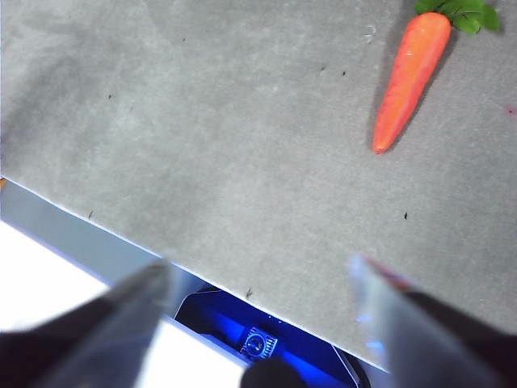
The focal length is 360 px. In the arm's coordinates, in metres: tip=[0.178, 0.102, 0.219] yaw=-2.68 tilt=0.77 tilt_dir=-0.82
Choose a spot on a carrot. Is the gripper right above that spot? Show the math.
Carrot: at (428, 31)
Spot straight below the gripper: (325, 304)
Gap right in the picture ≈ 0.112 m
Gap up in the picture ≈ 0.239 m
Picture right, in the arm's axes = (cos(yaw), sin(yaw)) = (cos(-2.68), sin(-2.68)) = (-0.895, -0.445)
Picture up, in the arm's axes = (-sin(yaw), cos(yaw)) = (0.445, -0.895)
Move = gap right × picture right + gap up × picture up = 0.112 × (-0.895, -0.445) + 0.239 × (0.445, -0.895) = (0.006, -0.264) m
New position = tip + move = (0.178, 0.102) + (0.006, -0.264) = (0.184, -0.162) m
Length of the move = √(0.006² + (-0.264)²) = 0.264 m
Lined up (within 0.02 m)? 0.264 ≥ 0.02, so no
